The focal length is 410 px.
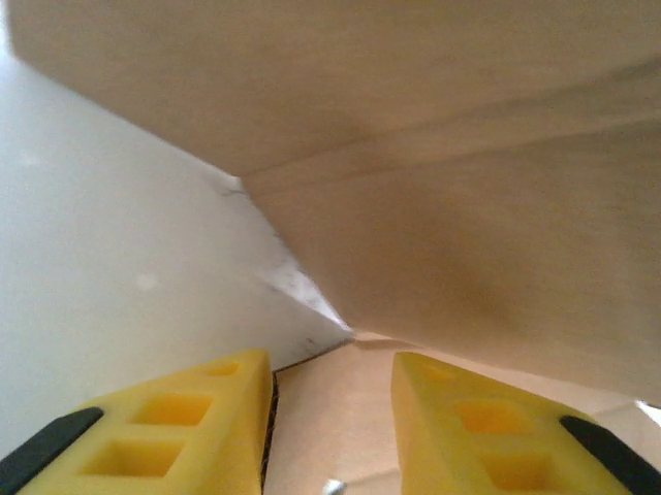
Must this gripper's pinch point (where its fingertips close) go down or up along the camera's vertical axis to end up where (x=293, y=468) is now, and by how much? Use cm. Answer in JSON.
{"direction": "down", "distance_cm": 3.4}

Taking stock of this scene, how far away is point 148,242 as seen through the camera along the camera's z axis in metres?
0.089

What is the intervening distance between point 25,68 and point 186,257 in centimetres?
4.7

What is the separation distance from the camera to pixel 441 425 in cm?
6.1

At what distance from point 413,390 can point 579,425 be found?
1.02 inches

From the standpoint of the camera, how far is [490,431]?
7.1 centimetres

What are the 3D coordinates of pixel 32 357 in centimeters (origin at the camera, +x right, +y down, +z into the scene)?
(-5.7, 2.1, 7.7)

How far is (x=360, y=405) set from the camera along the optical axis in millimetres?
127

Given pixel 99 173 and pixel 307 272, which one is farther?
pixel 307 272

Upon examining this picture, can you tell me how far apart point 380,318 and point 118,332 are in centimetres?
6.6

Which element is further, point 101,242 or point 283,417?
point 283,417

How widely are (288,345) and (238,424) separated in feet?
0.150

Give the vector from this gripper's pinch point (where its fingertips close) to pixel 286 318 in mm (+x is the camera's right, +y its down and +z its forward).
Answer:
(-13, -10, 16)

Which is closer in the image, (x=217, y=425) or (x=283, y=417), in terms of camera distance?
(x=217, y=425)

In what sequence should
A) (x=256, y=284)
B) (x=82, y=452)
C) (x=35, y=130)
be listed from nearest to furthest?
(x=82, y=452) < (x=35, y=130) < (x=256, y=284)

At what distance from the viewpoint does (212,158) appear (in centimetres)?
9.2

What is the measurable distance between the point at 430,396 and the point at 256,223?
2.34 inches

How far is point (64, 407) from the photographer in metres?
0.080

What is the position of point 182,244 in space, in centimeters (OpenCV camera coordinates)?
(-3.4, 0.0, 9.3)

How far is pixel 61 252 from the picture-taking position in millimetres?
79

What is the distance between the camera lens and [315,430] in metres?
0.118

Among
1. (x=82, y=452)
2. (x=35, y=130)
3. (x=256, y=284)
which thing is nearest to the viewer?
(x=82, y=452)

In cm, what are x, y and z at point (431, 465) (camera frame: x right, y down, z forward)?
(1.6, 3.4, 6.2)

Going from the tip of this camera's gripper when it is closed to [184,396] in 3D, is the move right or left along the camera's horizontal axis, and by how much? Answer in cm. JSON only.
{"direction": "left", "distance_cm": 2.6}

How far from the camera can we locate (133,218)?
0.284 ft

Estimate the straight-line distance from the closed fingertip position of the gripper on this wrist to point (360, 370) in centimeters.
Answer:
3.3

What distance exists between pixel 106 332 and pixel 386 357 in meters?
0.082
